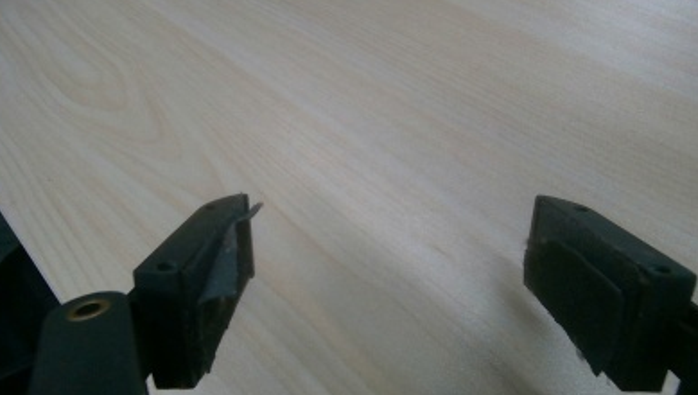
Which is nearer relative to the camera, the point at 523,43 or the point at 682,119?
the point at 682,119

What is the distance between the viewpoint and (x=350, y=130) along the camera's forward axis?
0.15 meters

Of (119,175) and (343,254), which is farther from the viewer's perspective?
(119,175)

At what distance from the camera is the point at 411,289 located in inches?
4.87

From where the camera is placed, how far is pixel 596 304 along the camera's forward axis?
71 millimetres

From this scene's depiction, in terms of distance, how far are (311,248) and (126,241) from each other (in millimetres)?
72

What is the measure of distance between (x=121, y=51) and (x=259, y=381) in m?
0.17

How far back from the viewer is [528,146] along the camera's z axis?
0.451 ft

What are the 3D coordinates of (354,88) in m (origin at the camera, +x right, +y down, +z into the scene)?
(0.002, -0.045, 0.161)

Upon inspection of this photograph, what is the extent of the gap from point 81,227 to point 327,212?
0.324 ft

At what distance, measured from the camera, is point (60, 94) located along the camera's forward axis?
18.8 cm

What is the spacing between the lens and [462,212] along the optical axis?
13.1cm

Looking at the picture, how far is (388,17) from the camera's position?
0.572 feet

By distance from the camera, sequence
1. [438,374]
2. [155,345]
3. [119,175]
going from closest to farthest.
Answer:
[155,345]
[438,374]
[119,175]

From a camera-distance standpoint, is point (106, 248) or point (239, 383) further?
point (106, 248)

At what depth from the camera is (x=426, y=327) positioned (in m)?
0.12

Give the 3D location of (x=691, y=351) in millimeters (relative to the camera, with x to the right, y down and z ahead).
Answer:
(54, 24, 61)

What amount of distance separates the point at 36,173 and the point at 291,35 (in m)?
0.13

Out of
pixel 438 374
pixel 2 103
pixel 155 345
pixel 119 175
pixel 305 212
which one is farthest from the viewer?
pixel 2 103

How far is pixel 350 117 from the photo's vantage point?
0.15 metres

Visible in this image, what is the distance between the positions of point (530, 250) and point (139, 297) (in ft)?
0.27

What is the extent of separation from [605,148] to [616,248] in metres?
0.08

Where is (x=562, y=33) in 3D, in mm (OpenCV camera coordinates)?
(87, -67, 155)
